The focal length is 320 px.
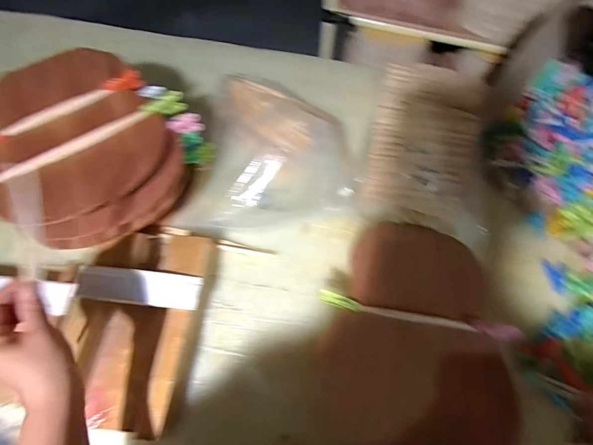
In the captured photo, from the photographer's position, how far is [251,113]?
0.653m

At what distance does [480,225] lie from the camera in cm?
56.1

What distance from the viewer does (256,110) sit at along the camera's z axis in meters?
0.654

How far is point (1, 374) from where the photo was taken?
0.965 ft

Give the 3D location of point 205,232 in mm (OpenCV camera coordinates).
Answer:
(-160, 17, 560)

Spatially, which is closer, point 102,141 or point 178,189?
point 102,141

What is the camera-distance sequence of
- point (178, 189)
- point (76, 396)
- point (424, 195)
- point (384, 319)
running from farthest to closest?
point (424, 195)
point (178, 189)
point (384, 319)
point (76, 396)

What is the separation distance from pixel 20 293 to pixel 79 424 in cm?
14.3

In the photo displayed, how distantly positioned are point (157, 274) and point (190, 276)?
0.046 metres

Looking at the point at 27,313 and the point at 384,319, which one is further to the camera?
the point at 384,319

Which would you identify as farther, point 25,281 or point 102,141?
point 102,141

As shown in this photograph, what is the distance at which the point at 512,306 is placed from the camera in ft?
1.687

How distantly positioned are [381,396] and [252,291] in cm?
24.3

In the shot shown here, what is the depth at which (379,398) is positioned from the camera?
399 mm

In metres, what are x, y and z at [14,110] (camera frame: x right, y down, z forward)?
(-0.426, -0.169, 0.485)

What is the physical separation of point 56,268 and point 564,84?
3.094ft

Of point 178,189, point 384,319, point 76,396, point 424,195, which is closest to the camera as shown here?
point 76,396

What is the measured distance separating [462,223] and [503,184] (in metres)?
0.150

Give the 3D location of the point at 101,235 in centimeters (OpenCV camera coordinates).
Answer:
(-29.3, 1.9, 48.1)

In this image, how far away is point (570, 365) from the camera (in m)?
0.479

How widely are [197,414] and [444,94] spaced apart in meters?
0.659

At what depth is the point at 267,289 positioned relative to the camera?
0.532 metres

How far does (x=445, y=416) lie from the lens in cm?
38.5
